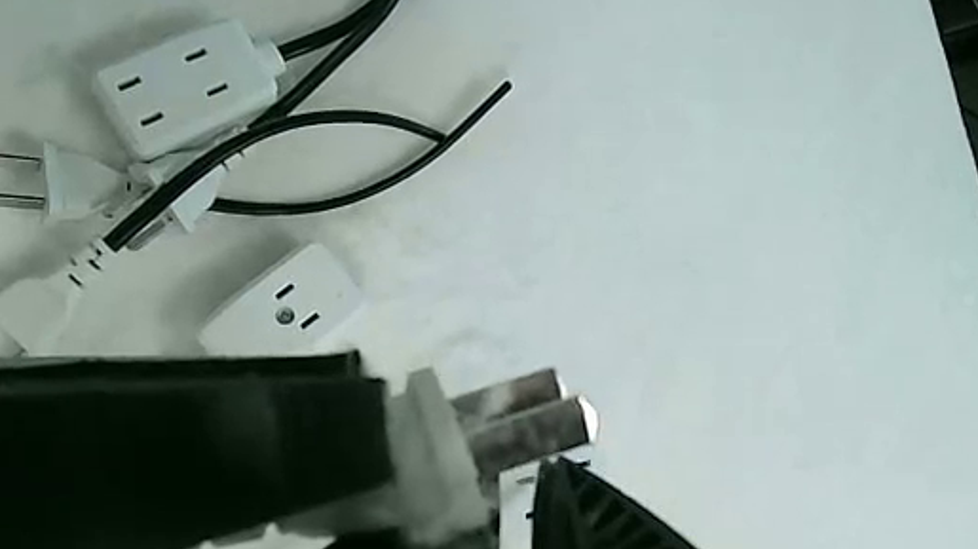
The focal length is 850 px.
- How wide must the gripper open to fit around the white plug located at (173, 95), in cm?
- About 3.3 cm
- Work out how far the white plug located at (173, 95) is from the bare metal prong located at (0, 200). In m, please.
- About 0.059 m
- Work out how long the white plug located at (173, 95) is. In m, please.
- About 0.057 m
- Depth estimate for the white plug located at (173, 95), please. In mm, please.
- About 266 mm
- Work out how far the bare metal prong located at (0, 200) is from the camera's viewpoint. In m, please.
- About 0.253 m
